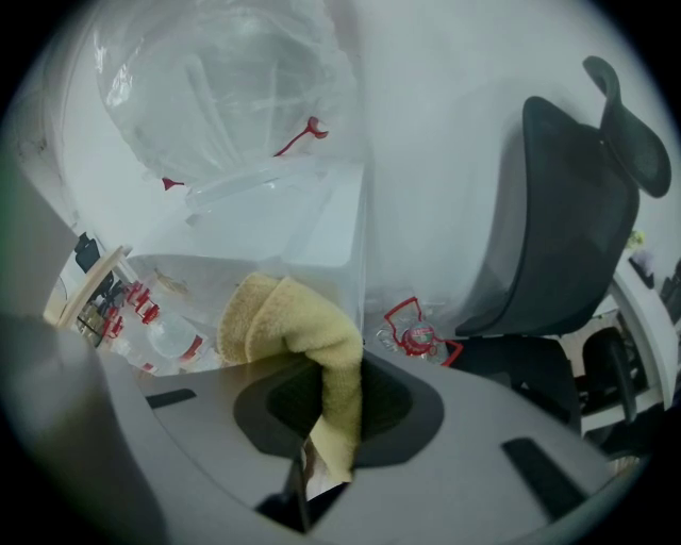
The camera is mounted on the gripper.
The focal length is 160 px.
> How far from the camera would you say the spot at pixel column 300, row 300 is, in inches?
3.1 inches
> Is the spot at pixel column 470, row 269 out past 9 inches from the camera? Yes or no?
yes
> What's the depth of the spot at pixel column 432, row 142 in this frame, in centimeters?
21.1 centimeters
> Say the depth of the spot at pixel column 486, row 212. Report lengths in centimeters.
27.1 centimeters
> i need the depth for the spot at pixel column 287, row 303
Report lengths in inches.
3.0 inches
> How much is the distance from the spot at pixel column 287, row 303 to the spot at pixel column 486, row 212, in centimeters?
41.6 centimeters
